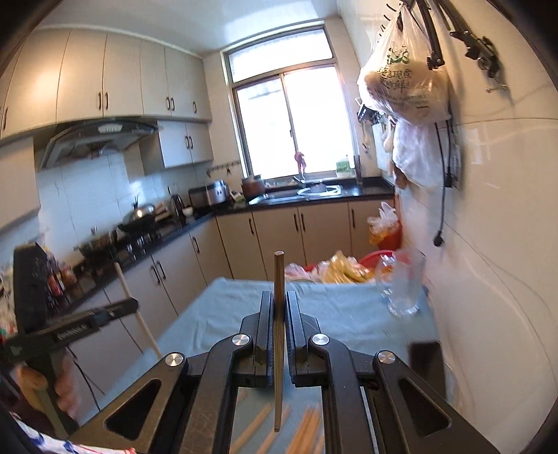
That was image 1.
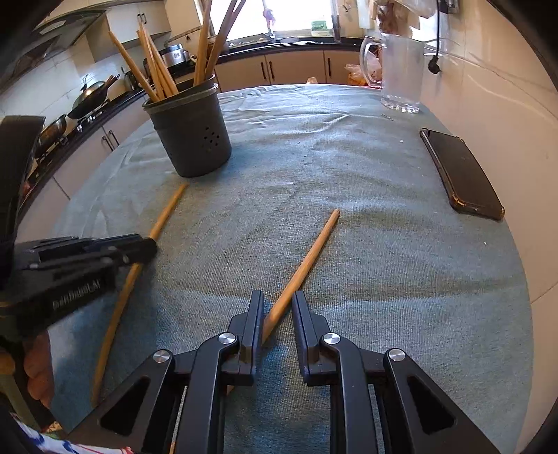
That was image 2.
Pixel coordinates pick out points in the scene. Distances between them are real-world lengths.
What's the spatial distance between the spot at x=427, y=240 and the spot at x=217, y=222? 0.172 m
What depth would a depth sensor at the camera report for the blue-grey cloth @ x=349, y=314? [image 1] 0.490 m
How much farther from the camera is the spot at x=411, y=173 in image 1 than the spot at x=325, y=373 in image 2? 0.476 m
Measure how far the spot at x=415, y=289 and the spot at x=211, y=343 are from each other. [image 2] 0.125 m
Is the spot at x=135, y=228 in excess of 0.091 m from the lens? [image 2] yes
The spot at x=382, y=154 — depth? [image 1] 1.361 m
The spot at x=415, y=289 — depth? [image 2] 0.116 m
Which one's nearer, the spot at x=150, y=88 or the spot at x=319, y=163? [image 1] the spot at x=150, y=88
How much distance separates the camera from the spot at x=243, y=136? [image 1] 2.041 m
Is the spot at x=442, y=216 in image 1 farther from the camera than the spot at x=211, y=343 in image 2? yes
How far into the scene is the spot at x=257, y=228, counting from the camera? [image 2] 0.165 m
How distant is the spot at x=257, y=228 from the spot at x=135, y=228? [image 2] 0.136 m
